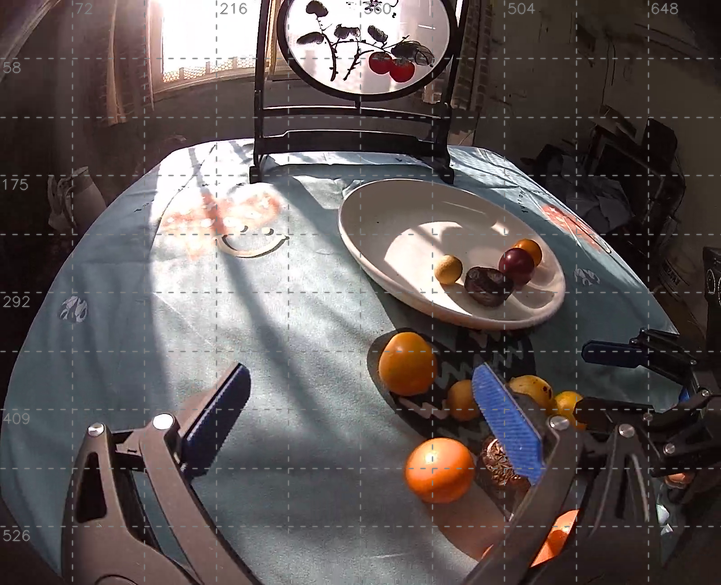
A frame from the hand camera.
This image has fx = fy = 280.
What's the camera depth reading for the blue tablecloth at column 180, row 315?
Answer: 0.193m
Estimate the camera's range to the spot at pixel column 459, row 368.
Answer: 0.192m
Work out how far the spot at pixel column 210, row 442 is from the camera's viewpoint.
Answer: 0.069m
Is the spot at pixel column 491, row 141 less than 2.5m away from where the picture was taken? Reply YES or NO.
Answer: YES
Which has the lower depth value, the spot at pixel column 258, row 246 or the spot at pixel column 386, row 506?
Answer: the spot at pixel column 386, row 506
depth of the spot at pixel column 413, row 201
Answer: 0.351m
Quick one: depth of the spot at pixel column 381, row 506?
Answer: 0.119m
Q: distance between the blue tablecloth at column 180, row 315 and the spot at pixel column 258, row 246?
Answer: 0.109m
